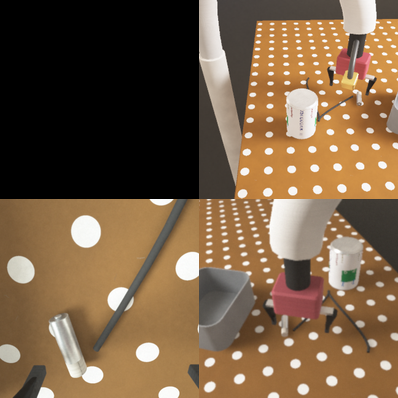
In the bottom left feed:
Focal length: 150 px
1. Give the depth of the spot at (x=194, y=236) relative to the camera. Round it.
10 cm
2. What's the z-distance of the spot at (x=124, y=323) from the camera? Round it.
12 cm
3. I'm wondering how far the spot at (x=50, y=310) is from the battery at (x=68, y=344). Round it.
3 cm
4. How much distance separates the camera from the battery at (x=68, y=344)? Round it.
11 cm
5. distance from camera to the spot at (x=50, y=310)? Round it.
12 cm
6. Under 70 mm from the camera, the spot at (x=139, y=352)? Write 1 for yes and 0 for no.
0
